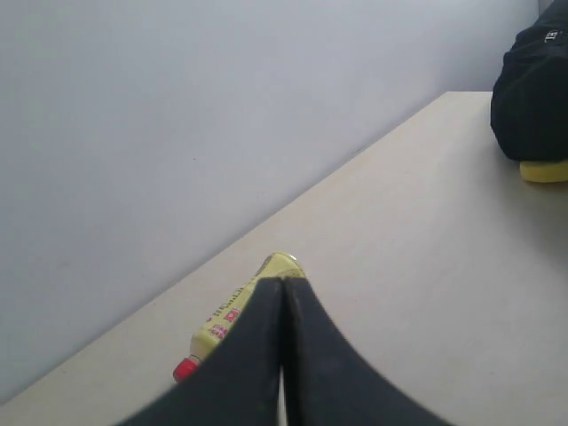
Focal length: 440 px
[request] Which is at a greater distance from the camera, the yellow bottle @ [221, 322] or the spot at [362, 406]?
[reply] The yellow bottle @ [221, 322] is the farther one.
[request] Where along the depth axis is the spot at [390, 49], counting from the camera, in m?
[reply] Roughly 0.924 m.
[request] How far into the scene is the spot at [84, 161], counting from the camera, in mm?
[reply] Looks like 606 mm.
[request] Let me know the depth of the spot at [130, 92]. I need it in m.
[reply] Roughly 0.625 m.
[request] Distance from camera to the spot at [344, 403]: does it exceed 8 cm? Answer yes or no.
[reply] no
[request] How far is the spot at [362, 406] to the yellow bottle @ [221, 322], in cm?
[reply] Around 45.8 cm.
